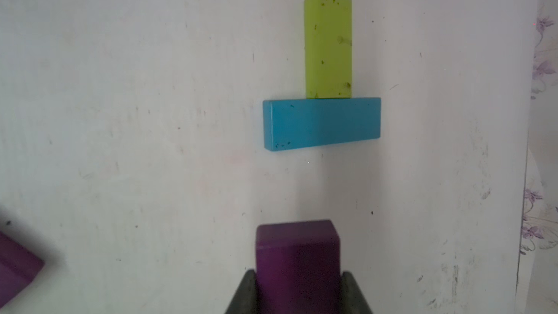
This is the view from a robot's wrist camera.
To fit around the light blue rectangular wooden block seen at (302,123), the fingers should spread 1.1 in.
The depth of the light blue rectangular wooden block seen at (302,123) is 6.6 in.
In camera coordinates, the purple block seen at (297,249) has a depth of 3.3 in.
